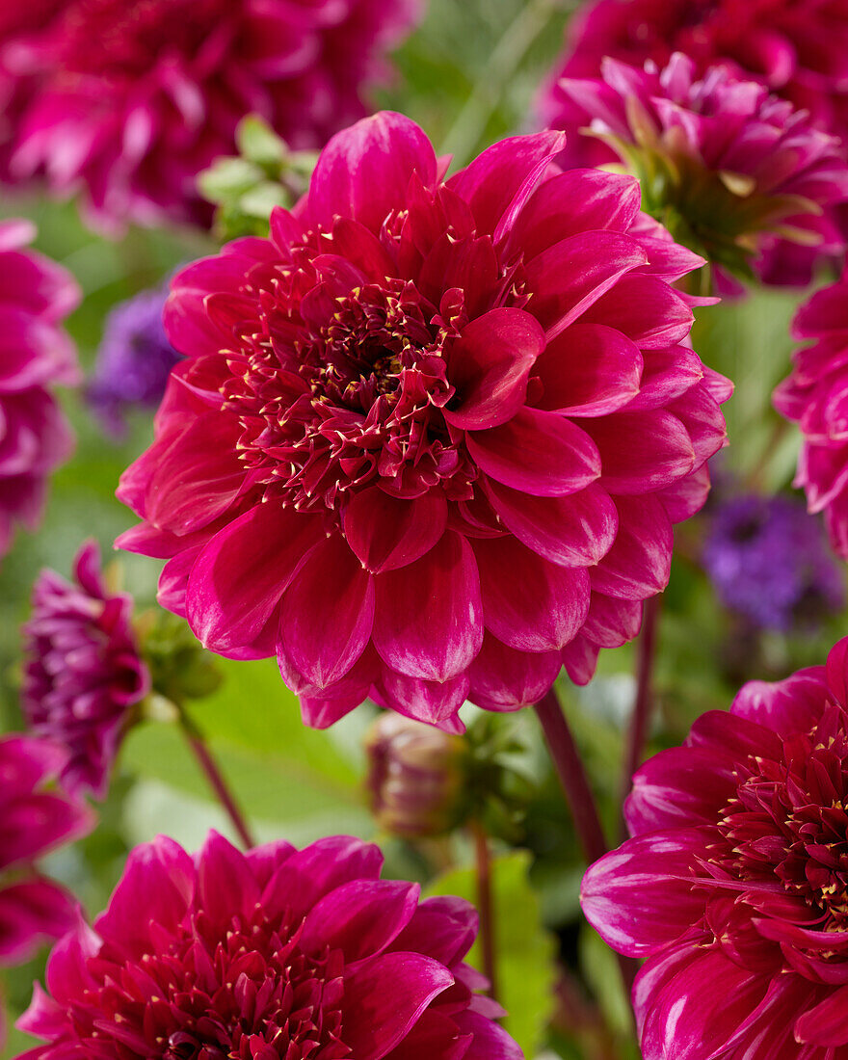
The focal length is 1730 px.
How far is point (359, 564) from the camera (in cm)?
29.3
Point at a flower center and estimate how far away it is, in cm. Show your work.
Location: (342, 390)
Endpoints: (251, 276), (453, 498)
Span in pixels = √((453 - 251)² + (498 - 276)²) = 300 px
Physical span ≈ 5.1 cm
Depth = focal length × physical span / span in pixels = 1730 × 5.1 / 300 = 29.4 cm
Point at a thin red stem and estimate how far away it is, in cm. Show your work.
Location: (578, 795)
Endpoints: (548, 693), (628, 994)
Span in pixels = √((628 - 548)² + (994 - 693)²) = 311 px
Physical span ≈ 5.8 cm
Depth = focal length × physical span / span in pixels = 1730 × 5.8 / 311 = 32.3 cm
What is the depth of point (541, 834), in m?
0.462
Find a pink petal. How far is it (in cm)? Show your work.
Location: (328, 613)
Endpoints: (317, 686), (339, 536)
Span in pixels = √((339 - 317)² + (686 - 536)²) = 152 px
Physical span ≈ 2.5 cm
Depth = focal length × physical span / span in pixels = 1730 × 2.5 / 152 = 28.5 cm
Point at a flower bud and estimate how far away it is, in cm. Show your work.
Location: (415, 776)
Endpoints: (395, 714), (435, 834)
Span in pixels = √((435 - 395)² + (834 - 714)²) = 126 px
Physical span ≈ 2.7 cm
Depth = focal length × physical span / span in pixels = 1730 × 2.7 / 126 = 37.1 cm
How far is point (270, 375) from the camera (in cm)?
29.4
